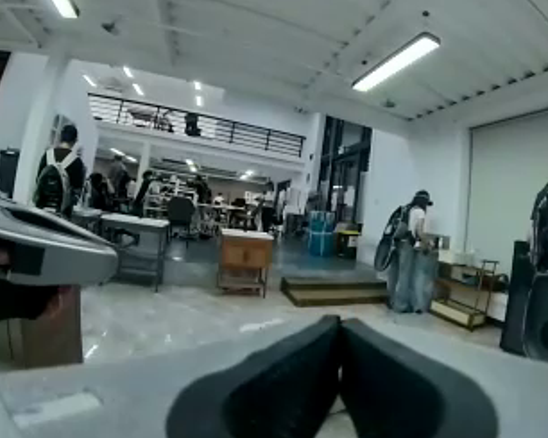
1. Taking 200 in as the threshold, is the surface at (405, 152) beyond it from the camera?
no
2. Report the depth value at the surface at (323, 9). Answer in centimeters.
It's 194.8 cm away.
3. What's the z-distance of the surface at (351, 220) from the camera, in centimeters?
Somewhere near 536.4 cm.
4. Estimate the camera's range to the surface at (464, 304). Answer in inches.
It's roughly 107.0 in from the lens.
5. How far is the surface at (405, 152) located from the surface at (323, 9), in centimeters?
Looks like 296.2 cm.
